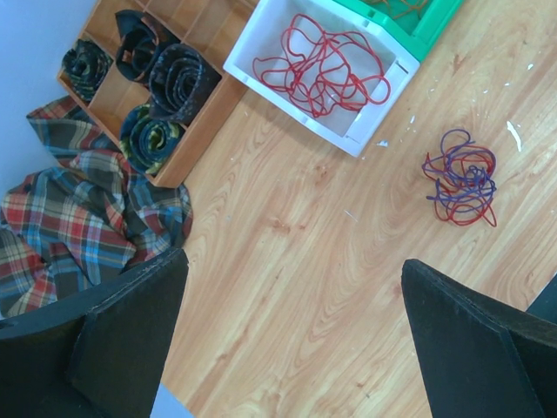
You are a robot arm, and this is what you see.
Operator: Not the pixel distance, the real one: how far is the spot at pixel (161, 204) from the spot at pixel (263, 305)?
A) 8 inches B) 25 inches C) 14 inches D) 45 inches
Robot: A)
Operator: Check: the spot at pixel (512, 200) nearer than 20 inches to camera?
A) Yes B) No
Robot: A)
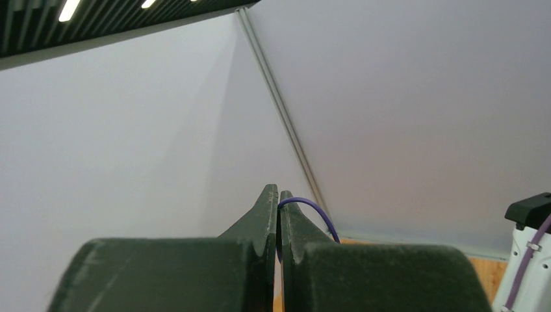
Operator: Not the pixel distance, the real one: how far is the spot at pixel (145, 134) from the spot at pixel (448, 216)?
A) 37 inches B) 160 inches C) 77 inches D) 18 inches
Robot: A)
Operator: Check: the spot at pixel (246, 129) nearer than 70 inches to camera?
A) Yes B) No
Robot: A)
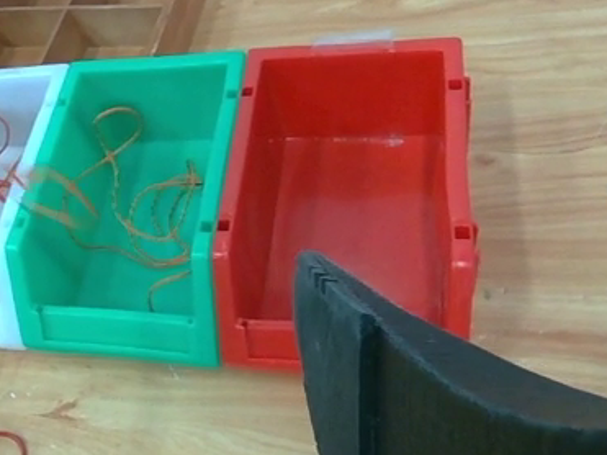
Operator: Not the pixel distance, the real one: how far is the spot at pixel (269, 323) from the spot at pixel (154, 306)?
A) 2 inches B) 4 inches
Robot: B)
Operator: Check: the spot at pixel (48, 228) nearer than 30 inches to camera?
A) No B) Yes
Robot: B)
